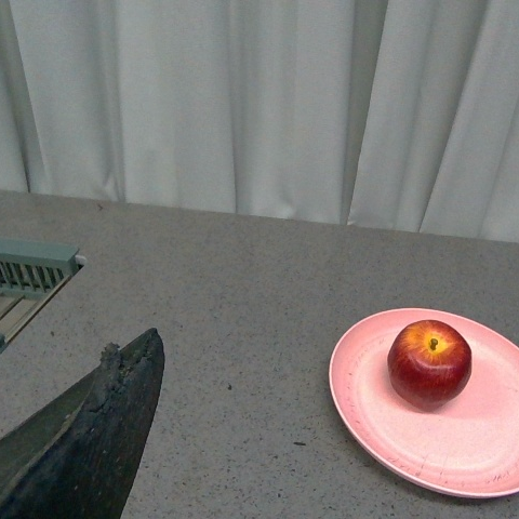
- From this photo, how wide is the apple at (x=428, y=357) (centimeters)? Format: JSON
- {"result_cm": 7.3}
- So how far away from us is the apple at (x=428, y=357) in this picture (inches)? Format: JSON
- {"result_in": 15.6}
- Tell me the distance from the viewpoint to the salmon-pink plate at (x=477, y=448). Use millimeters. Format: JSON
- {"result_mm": 396}
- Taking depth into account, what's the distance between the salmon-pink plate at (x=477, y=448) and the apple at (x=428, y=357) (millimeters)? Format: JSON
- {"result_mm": 95}
